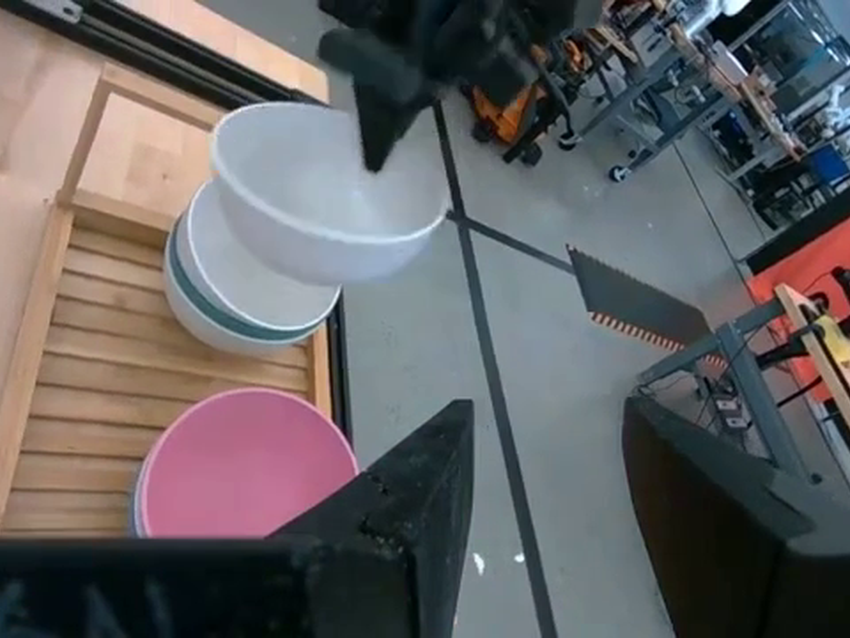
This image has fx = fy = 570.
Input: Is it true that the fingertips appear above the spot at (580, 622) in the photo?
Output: yes
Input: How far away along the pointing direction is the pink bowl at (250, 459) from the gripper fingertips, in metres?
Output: 0.262
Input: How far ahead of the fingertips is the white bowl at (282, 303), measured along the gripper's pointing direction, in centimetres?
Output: 36.4
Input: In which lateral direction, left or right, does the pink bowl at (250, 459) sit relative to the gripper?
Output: left
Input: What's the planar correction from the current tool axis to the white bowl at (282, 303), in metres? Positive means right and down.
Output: -0.190, 0.101
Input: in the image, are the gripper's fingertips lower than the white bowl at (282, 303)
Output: yes
